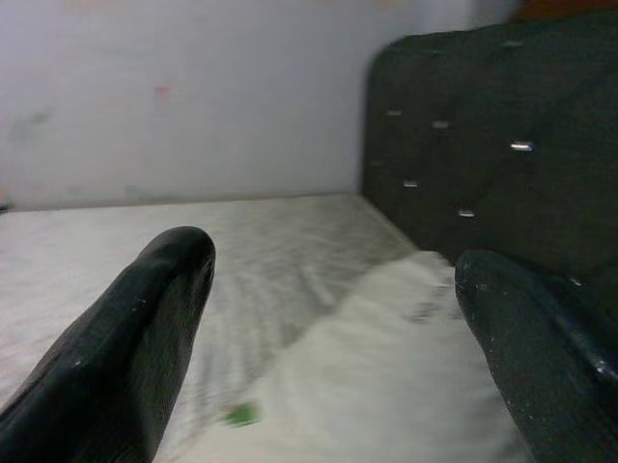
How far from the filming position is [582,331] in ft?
0.20

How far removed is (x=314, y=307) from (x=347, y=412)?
1.423ft

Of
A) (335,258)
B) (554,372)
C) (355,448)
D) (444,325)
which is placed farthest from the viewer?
(335,258)

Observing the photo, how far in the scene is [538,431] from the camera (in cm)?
7.2

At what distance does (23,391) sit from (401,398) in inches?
16.52

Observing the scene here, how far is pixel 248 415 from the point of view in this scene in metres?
0.44

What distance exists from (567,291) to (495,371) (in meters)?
0.03

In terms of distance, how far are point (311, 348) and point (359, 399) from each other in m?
0.11

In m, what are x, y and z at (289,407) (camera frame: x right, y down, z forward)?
(-0.023, 0.197, 0.431)

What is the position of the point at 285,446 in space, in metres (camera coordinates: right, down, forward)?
(-0.024, 0.219, 0.393)

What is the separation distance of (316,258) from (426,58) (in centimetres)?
58.5

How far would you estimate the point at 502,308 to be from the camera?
0.271 feet

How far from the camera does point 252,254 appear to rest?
1.06 meters

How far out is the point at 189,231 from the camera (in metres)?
0.10

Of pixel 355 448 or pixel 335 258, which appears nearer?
pixel 355 448

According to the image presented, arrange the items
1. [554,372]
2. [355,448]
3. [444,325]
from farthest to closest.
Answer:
1. [444,325]
2. [355,448]
3. [554,372]

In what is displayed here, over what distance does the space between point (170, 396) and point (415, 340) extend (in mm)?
457

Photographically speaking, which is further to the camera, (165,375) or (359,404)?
(359,404)

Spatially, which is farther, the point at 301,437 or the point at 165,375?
the point at 301,437

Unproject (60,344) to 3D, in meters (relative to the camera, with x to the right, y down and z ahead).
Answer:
(-0.039, 0.018, 0.061)

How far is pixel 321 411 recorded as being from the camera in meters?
0.42

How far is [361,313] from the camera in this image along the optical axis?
22.38 inches

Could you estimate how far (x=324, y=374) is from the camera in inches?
18.19
